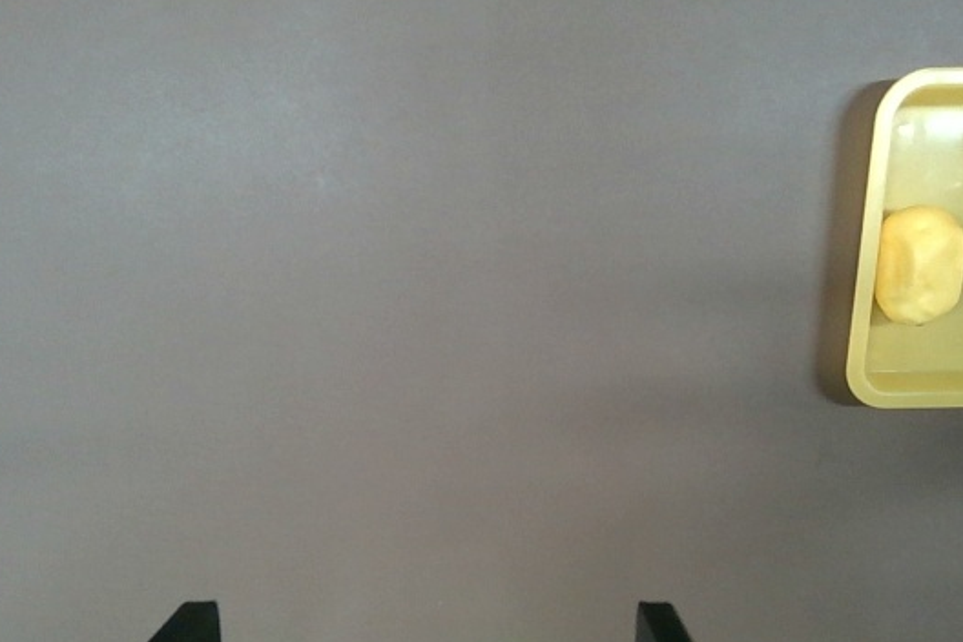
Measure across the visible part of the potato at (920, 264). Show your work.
Real size ≈ 9.1 cm
Opposite edges: (916, 322), (926, 206)
Apparent size = √((926 - 916)² + (322 - 206)²) = 116 px
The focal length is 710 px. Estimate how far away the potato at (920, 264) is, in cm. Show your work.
Depth = focal length × real size / apparent size = 710 × 9.1 / 116 = 55.7 cm
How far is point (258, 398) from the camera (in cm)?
62.6
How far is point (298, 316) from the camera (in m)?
0.61
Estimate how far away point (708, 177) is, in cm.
56.7
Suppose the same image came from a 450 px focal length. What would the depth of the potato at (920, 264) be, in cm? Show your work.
Depth = focal length × real size / apparent size = 450 × 9.1 / 116 = 35.3 cm
